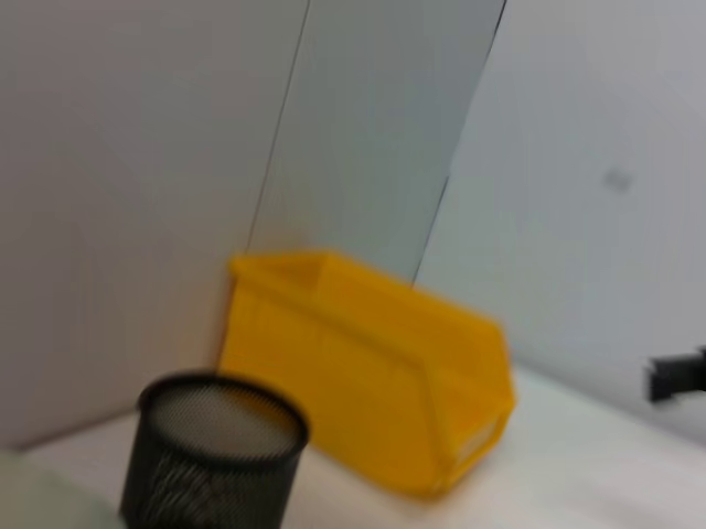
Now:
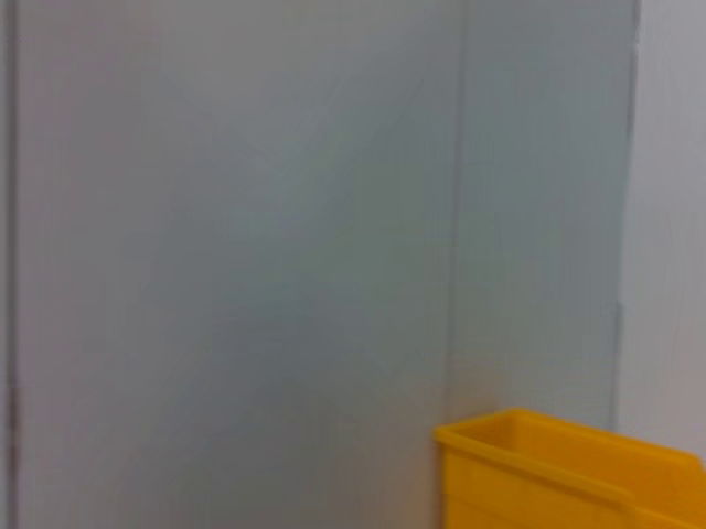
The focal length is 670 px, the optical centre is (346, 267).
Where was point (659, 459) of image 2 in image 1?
[460, 320]
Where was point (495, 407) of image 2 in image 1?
[304, 243]
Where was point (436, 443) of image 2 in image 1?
[231, 272]
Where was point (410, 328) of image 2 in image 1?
[221, 129]
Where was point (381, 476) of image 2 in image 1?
[152, 300]
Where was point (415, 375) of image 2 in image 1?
[217, 188]
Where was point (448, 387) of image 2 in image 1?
[255, 211]
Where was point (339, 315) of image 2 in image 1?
[123, 84]
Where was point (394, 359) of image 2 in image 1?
[193, 163]
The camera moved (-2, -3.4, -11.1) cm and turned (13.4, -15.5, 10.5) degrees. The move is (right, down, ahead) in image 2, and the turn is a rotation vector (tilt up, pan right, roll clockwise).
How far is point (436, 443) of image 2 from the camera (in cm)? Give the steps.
Same point in image 1: (231, 272)
Lens distortion: small
Without the rotation = (231, 272) rotated by (-13.4, 15.5, -10.5) degrees = (430, 436)
Shift in y = 436 - 443 = -7 px, too small to triangulate
Estimated depth ≈ 63.1 cm
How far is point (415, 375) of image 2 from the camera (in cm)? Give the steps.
Same point in image 1: (217, 188)
Lens distortion: small
Without the rotation = (217, 188) rotated by (-13.4, 15.5, -10.5) degrees = (402, 353)
Shift in y = 353 - 375 = -22 px
Pixels from centre = 353 - 267 = 86 px
Depth = (focal length × move down - pixels from centre × move ahead) / shift = (670 × (-3.4) - 86 × (-11.1)) / (-22) = (-2278 - (-954.6)) / (-22) = -1323.4 / (-22) = 60.2 cm
